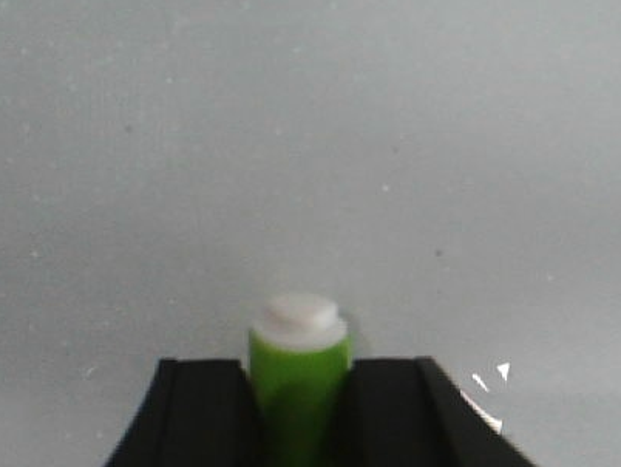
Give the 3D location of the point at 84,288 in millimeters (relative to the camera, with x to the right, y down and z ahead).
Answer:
(-39, 9, 129)

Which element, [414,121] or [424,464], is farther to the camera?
[414,121]

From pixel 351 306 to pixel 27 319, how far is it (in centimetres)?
5.6

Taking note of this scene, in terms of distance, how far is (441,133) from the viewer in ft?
0.407

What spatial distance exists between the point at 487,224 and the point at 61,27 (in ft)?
0.250

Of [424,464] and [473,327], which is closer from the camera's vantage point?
[424,464]

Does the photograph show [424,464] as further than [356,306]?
No

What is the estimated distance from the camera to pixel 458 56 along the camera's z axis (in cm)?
12.1

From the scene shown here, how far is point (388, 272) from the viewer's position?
12.9cm

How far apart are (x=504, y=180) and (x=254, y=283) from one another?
4.5 cm

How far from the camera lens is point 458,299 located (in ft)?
0.428

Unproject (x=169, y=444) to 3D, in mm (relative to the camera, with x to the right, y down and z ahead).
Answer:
(-17, 25, 92)

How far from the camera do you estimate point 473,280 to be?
130 millimetres

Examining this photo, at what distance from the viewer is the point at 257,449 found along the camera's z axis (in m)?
0.109

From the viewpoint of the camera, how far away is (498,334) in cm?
13.2

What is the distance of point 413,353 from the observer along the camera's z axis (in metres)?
0.132

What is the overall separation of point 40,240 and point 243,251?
3.4 centimetres

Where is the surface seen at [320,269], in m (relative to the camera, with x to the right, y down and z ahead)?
(0.002, 0.006, 0.129)

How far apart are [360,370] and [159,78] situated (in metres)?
0.056

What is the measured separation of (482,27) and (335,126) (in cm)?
2.8

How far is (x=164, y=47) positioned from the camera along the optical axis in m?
0.120
